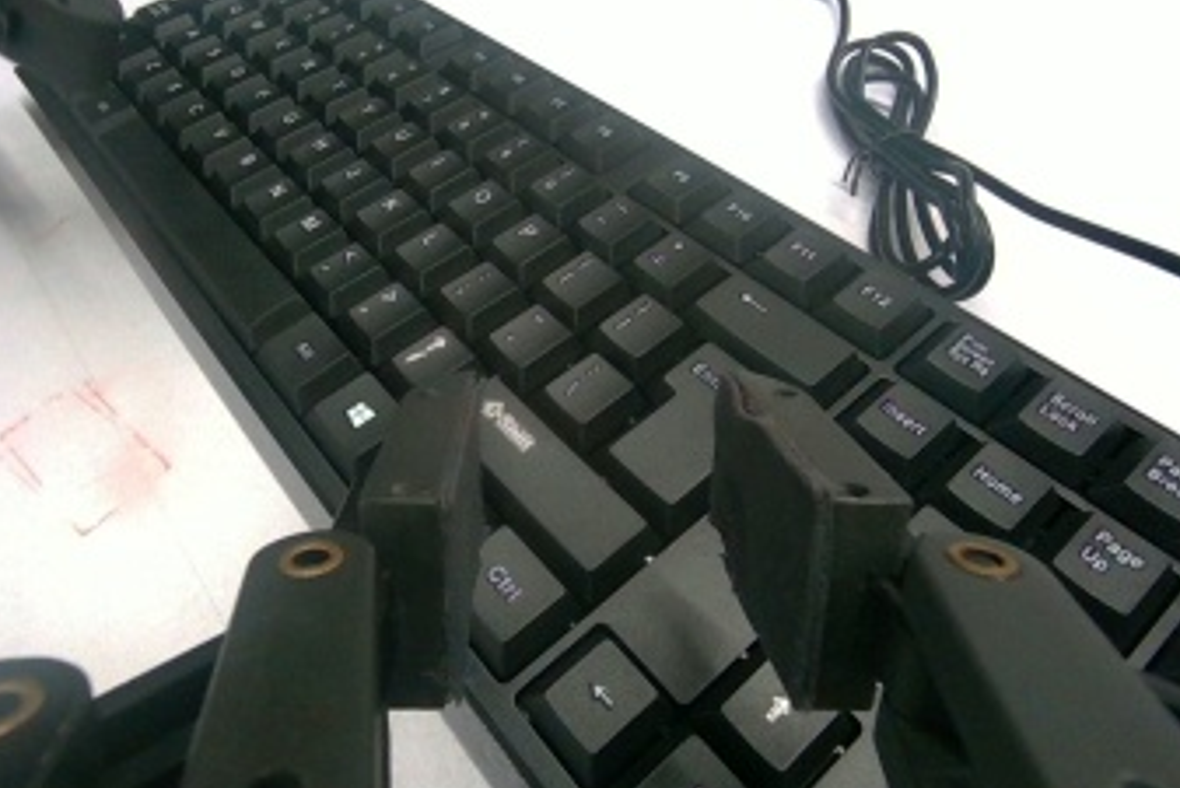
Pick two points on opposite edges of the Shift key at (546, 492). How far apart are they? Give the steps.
Real span ~ 1.7 cm
Edges: (516, 523), (580, 459)
Span in the image = sqrt((580 - 516)**2 + (523 - 459)**2) = 91 px
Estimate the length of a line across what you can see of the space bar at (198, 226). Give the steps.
Real span ~ 1.6 cm
Edges: (172, 249), (219, 208)
Span in the image = sqrt((219 - 172)**2 + (249 - 208)**2) = 62 px
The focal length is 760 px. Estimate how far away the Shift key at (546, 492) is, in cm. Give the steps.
Distance = focal length * real span / span in the image = 760 * 1.7 / 91 = 14.2 cm
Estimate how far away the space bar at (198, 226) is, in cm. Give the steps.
Distance = focal length * real span / span in the image = 760 * 1.6 / 62 = 19.6 cm
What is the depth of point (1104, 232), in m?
0.144
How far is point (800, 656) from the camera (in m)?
0.076
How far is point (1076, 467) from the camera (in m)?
0.134
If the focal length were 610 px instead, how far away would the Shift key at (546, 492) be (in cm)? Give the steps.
Distance = focal length * real span / span in the image = 610 * 1.7 / 91 = 11.4 cm
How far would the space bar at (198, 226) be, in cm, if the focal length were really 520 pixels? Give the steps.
Distance = focal length * real span / span in the image = 520 * 1.6 / 62 = 13.4 cm
